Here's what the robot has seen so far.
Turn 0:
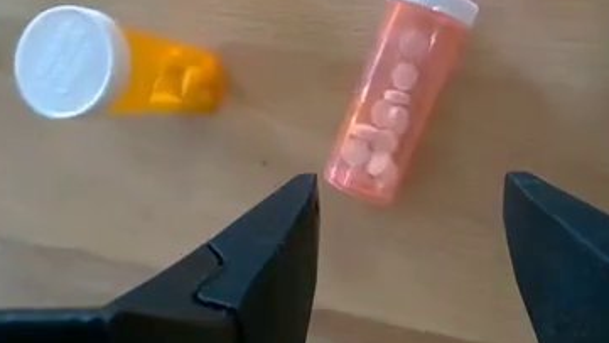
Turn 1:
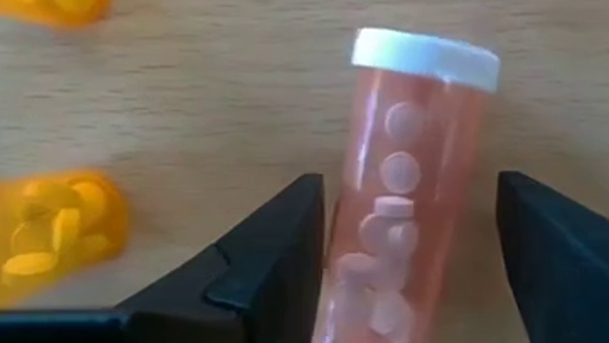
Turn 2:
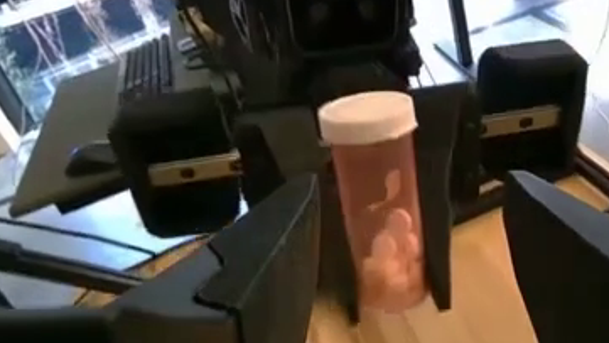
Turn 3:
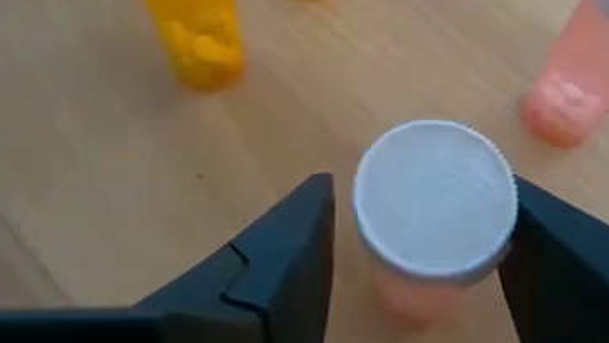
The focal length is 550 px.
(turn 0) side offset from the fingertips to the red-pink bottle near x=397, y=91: Left: 0.2 centimetres.
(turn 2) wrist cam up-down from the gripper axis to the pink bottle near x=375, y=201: Down: 2.5 centimetres.
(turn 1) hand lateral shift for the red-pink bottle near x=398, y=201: Left: 0.5 centimetres.
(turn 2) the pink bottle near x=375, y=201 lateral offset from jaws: Left: 0.9 centimetres.
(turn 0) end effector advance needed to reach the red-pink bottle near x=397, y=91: 5.6 centimetres.
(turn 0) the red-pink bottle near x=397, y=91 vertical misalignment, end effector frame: Up: 0.1 centimetres.
